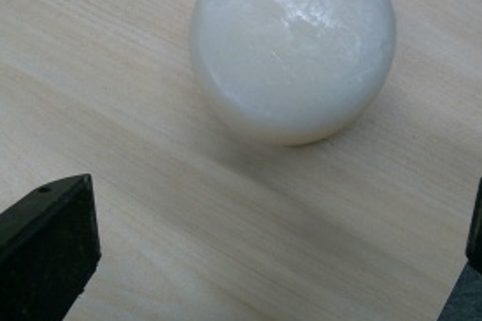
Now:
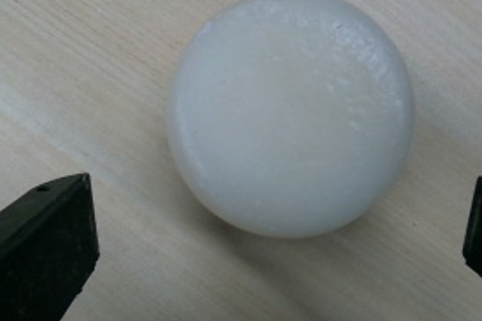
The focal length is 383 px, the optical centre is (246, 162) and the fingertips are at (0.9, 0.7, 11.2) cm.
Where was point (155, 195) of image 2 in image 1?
[183, 139]
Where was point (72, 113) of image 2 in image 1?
[104, 78]
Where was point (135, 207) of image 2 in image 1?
[167, 152]
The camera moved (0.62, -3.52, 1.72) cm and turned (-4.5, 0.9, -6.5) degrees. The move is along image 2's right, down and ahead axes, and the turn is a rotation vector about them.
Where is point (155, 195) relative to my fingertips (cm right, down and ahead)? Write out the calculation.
Same point in image 1: (183, 139)
Lens distortion: small
With the camera's turn undone = (183, 139) rotated by (4.5, -0.9, 6.5) degrees = (181, 101)
Shift in y = 101 − 195 = -94 px
Pixels from centre = 101 − 162 = -61 px
Depth = (focal length × move down − pixels from centre × move ahead) ÷ shift = (383 × (-3.52) − (-61) × 1.72) ÷ (-94) = (-1348.16 − (-104.92)) ÷ (-94) = -1243.24 ÷ (-94) = 13.2 cm
Right of the camera = (x − centre x) × depth ÷ focal length = (155 − 246) × 13.2 ÷ 383 = -3.1 cm
Down from the camera = (y − centre y) × depth ÷ focal length = (195 − 162) × 13.2 ÷ 383 = 1.1 cm
From the fingertips = (right, down, depth) − fingertips = (-3.1, 1.1, 13.2) − (0.9, 0.7, 11.2) = (-4.0, 0.4, 2.0) cm
Between the fingers? no
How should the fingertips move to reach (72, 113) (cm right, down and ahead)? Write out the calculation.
Same point in image 1: (104, 78)
Lens distortion: small
With the camera's turn undone = (104, 78) rotated by (4.5, -0.9, 6.5) degrees = (106, 29)
Shift in y = 29 − 113 = -84 px
Pixels from centre = 29 − 162 = -133 px
Depth = (focal length × move down − pixels from centre × move ahead) ÷ shift = (383 × (-3.52) − (-133) × 1.72) ÷ (-84) = (-1348.16 − (-228.76)) ÷ (-84) = -1119.4 ÷ (-84) = 13.3 cm
Right of the camera = (x − centre x) × depth ÷ focal length = (72 − 246) × 13.3 ÷ 383 = -6.0 cm
Down from the camera = (y − centre y) × depth ÷ focal length = (113 − 162) × 13.3 ÷ 383 = -1.7 cm
From the fingertips = (right, down, depth) − fingertips = (-6.0, -1.7, 13.3) − (0.9, 0.7, 11.2) = (-6.9, -2.4, 2.1) cm
Between the fingers? no
